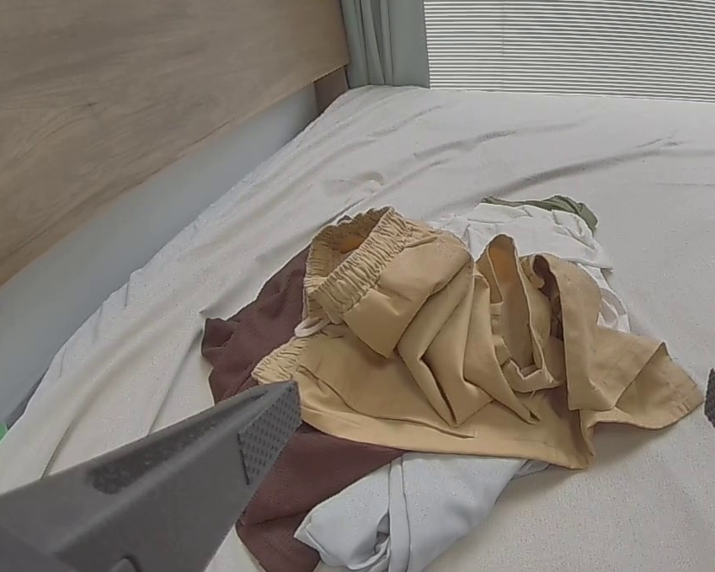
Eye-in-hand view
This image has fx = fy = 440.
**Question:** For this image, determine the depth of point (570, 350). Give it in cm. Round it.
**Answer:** 33

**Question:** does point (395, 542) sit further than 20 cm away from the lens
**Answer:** yes

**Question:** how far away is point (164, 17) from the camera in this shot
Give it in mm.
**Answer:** 636

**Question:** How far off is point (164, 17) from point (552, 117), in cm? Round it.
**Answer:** 90

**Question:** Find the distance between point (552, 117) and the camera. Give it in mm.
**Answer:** 983

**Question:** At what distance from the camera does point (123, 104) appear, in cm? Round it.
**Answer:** 60

